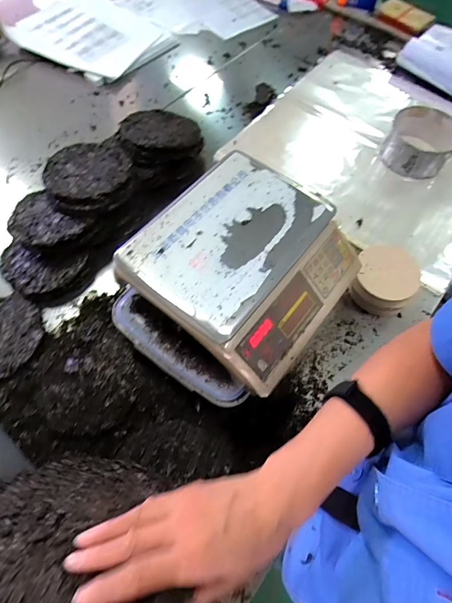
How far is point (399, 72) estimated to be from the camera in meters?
1.313

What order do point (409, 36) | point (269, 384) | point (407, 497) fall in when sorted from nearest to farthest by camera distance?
point (407, 497), point (269, 384), point (409, 36)

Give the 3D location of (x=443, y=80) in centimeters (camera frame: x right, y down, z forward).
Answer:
(79.5, -81.0, 130.5)

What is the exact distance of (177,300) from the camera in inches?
21.28

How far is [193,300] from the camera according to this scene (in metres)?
0.539

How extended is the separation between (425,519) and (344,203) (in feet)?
2.950

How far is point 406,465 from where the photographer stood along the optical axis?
0.284m

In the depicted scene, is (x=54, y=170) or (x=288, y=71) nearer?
(x=54, y=170)

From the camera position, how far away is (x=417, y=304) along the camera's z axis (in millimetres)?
884

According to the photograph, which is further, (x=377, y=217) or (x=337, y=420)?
(x=377, y=217)

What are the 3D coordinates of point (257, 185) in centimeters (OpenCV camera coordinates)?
(5.6, -20.8, 63.9)

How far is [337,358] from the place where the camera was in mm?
808

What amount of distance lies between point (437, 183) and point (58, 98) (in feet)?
3.947

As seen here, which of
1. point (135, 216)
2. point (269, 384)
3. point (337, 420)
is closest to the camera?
point (337, 420)

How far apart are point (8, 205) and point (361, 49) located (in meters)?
1.357

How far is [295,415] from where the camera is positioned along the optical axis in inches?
29.47

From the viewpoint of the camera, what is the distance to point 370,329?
841mm

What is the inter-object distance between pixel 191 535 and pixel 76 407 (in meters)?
0.495

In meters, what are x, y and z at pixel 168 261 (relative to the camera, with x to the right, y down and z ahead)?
(-0.090, -0.062, 0.559)

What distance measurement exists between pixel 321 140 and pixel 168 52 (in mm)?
669

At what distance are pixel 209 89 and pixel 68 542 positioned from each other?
4.938 ft

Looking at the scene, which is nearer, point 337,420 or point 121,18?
point 337,420

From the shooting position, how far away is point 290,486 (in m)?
0.290
